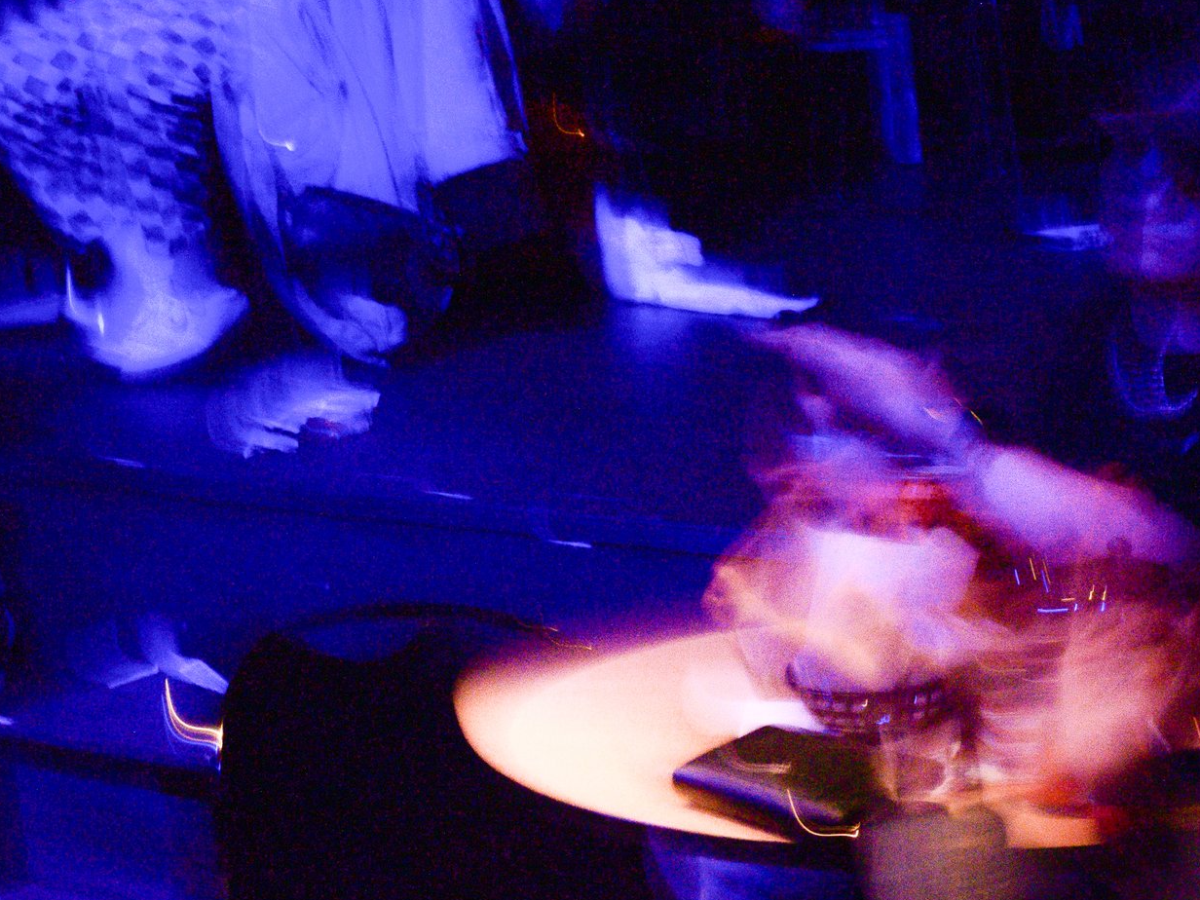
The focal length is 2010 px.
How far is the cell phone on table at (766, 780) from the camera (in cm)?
153.3
